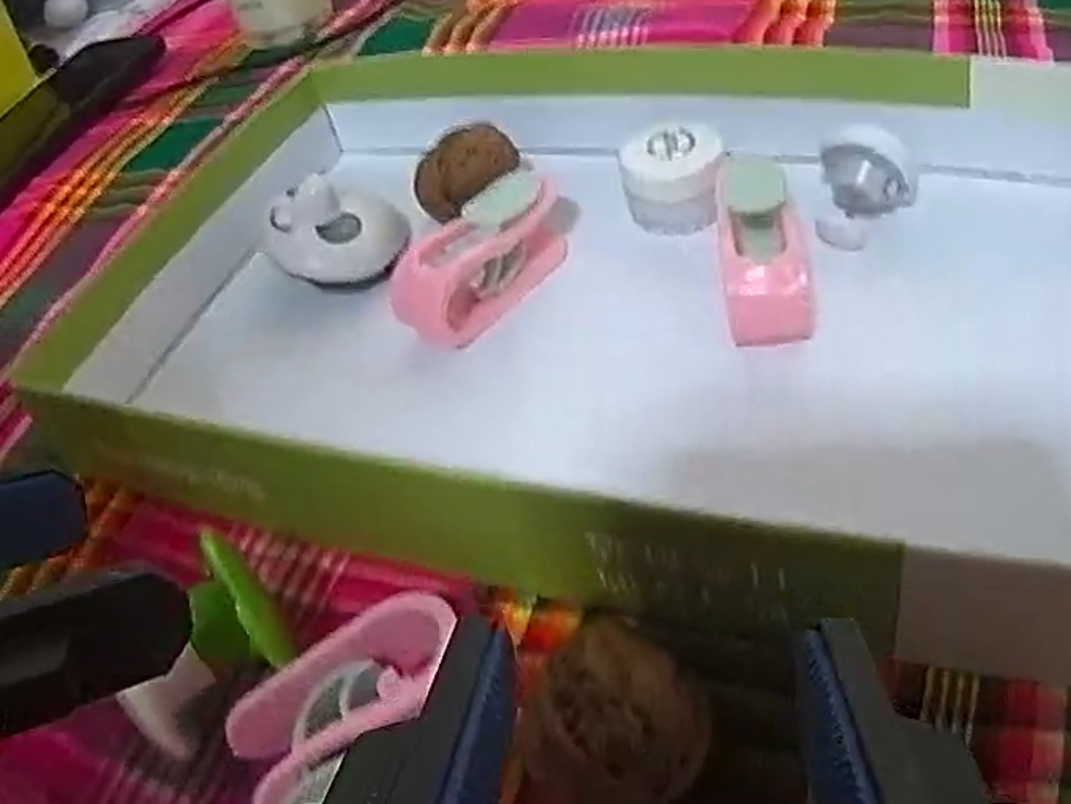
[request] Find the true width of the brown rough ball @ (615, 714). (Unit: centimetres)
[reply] 2.8
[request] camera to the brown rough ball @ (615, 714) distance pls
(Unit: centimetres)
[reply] 13.2
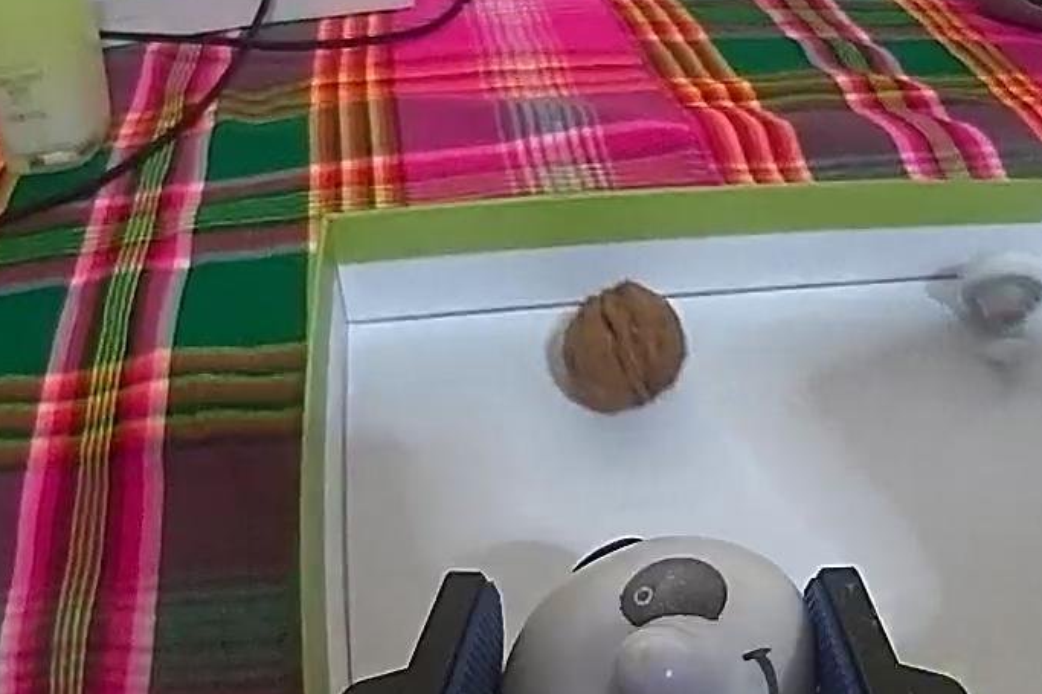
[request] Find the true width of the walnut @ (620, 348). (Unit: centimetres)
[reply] 2.9
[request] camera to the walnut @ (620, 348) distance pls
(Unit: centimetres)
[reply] 20.8
